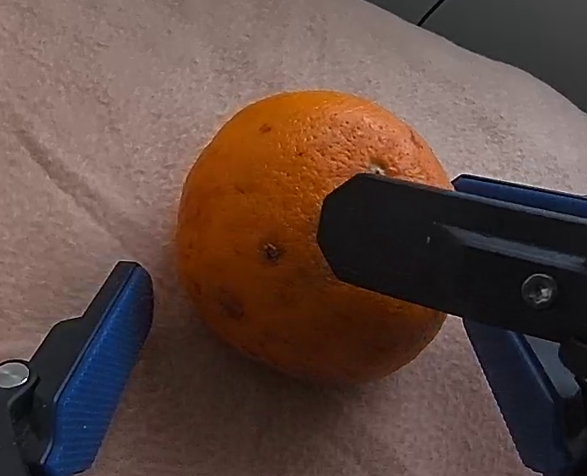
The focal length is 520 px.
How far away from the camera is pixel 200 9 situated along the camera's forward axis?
189 mm

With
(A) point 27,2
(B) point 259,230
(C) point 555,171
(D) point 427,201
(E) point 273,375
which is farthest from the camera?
(C) point 555,171

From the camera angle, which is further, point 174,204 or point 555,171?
point 555,171

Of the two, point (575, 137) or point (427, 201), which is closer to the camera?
point (427, 201)

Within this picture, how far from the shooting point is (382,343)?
0.360 ft

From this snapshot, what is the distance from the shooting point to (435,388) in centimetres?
15.0

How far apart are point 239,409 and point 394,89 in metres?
0.145

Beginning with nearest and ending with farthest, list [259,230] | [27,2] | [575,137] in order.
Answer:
1. [259,230]
2. [27,2]
3. [575,137]

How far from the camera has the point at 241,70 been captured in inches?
7.15

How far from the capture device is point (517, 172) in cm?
21.3

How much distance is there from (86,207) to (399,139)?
0.085 metres

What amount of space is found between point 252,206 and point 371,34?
0.153 metres

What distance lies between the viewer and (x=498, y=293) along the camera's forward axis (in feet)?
0.219

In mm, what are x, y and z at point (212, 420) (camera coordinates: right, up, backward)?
(-20, -46, -123)

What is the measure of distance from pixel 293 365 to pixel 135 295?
1.47 inches

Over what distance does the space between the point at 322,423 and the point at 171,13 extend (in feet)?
0.502

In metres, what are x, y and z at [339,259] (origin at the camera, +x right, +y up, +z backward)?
(0.007, -0.004, -0.084)

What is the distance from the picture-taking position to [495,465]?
144mm

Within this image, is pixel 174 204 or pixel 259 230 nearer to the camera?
pixel 259 230

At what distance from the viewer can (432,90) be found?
0.719 feet

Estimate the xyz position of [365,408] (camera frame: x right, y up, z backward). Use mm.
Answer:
(19, -48, -139)

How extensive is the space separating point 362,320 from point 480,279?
41 mm

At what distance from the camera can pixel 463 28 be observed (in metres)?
0.379
